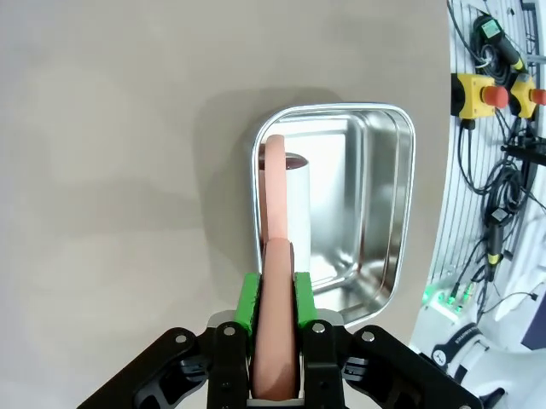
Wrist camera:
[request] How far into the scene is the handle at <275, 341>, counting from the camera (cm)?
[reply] 10.9 centimetres
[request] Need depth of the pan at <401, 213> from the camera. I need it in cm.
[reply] 23.6 centimetres
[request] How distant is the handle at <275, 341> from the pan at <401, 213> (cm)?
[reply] 17.0 centimetres
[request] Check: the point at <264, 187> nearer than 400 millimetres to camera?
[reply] yes
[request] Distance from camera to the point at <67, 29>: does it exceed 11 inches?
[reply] no
